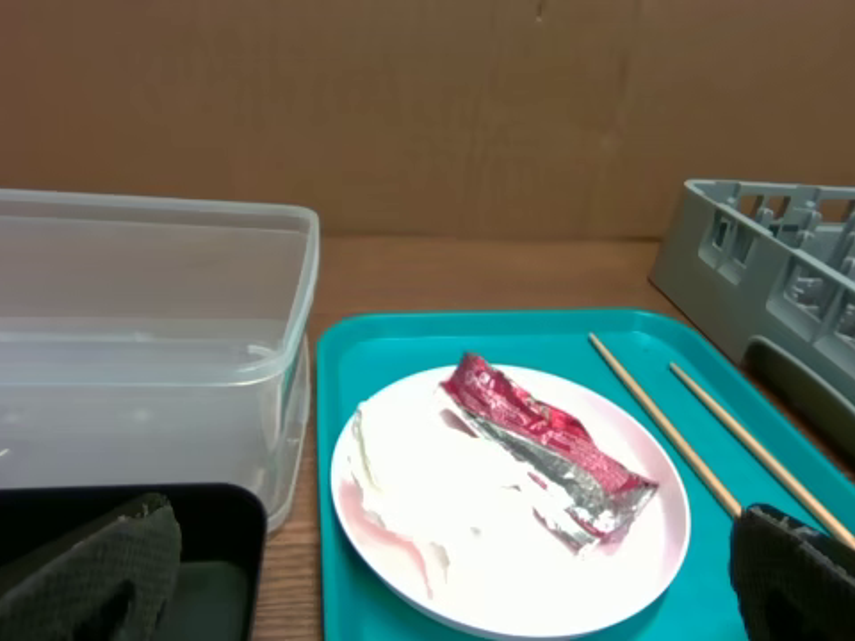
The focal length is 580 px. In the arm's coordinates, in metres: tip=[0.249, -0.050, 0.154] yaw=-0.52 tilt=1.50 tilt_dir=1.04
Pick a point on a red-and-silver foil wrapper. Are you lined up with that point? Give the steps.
Red-and-silver foil wrapper: at (595, 492)
Where the gripper would land, going straight down: below the picture
Gap right in the picture ≈ 0.086 m
Gap up in the picture ≈ 0.141 m
Picture right, in the arm's axes = (cos(yaw), sin(yaw)) = (cos(-0.52), sin(-0.52)) = (0.868, -0.497)
Picture up, in the arm's axes = (-sin(yaw), cos(yaw)) = (0.497, 0.868)
Move = gap right * picture right + gap up * picture up = 0.086 * (0.868, -0.497) + 0.141 * (0.497, 0.868) = (0.145, 0.080) m
Target = tip + move = (0.249, -0.050) + (0.145, 0.080) = (0.394, 0.030) m
Distance to move = sqrt(0.145^2 + 0.080^2) = 0.166 m
Lined up (within 0.02 m)? 0.166 >= 0.02, so no
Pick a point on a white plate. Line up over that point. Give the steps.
White plate: at (540, 595)
Where the gripper would land, going straight down: below the picture
Gap right in the picture ≈ 0.058 m
Gap up in the picture ≈ 0.100 m
Picture right, in the arm's axes = (cos(yaw), sin(yaw)) = (cos(-0.52), sin(-0.52)) = (0.868, -0.497)
Picture up, in the arm's axes = (-sin(yaw), cos(yaw)) = (0.497, 0.868)
Move = gap right * picture right + gap up * picture up = 0.058 * (0.868, -0.497) + 0.100 * (0.497, 0.868) = (0.100, 0.058) m
Target = tip + move = (0.249, -0.050) + (0.100, 0.058) = (0.349, 0.008) m
Distance to move = sqrt(0.100^2 + 0.058^2) = 0.116 m
Lined up to begin with (within 0.02 m)? 0.116 >= 0.02, so no
